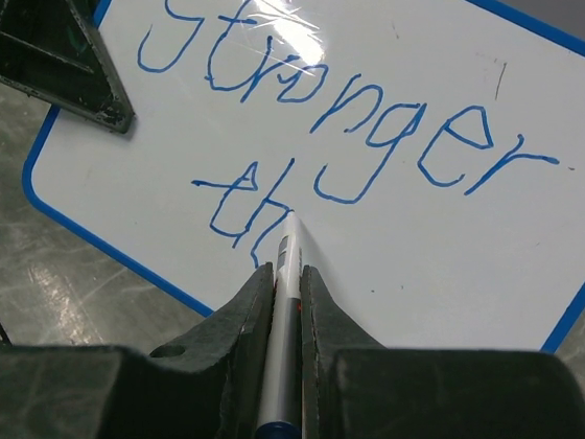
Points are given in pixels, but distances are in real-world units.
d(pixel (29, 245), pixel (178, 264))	279 mm
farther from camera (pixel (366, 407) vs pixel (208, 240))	pixel (208, 240)
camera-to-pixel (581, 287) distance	195 mm
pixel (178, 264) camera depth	230 mm
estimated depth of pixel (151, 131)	233 mm
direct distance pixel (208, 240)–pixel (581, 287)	191 mm
